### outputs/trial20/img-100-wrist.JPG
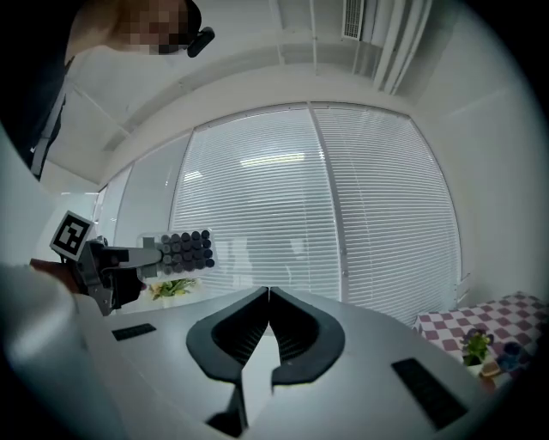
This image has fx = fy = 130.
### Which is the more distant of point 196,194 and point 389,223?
point 196,194

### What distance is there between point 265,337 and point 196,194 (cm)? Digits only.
90.9

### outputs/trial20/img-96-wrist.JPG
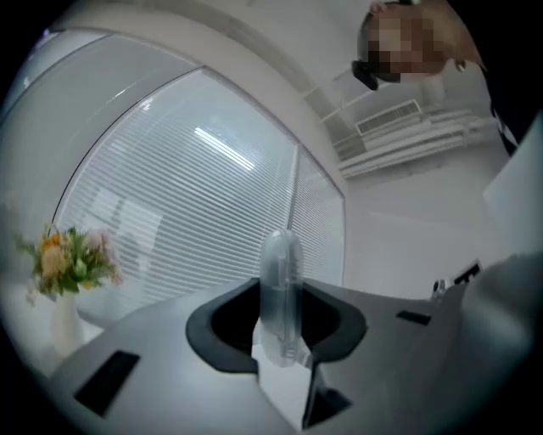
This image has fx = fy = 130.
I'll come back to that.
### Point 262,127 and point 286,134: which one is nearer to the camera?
point 262,127

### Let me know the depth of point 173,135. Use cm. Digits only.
42.9

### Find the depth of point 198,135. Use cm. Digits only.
50.8

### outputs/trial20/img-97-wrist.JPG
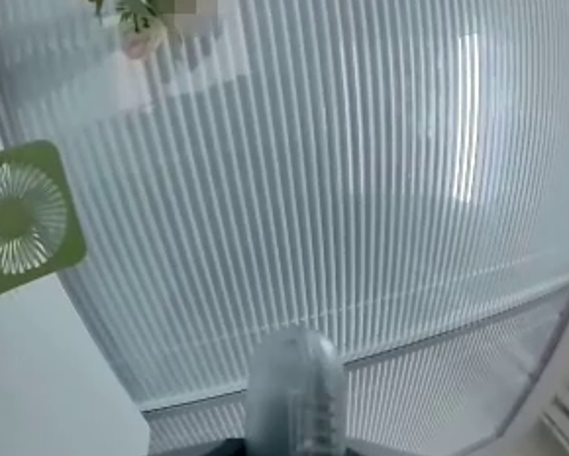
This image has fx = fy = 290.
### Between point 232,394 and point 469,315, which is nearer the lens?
point 232,394

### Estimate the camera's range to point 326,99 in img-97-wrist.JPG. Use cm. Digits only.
48.1

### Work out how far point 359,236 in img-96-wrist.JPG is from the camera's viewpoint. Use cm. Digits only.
169.8

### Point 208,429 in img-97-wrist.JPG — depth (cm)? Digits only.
67.8

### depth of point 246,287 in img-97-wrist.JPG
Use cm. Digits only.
56.1

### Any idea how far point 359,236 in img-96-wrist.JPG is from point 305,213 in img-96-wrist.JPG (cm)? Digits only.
130.0

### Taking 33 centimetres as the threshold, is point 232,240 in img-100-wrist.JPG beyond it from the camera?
yes

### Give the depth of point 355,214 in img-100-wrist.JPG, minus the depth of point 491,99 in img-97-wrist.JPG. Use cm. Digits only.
8.6

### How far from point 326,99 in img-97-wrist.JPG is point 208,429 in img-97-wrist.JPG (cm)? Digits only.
83.3

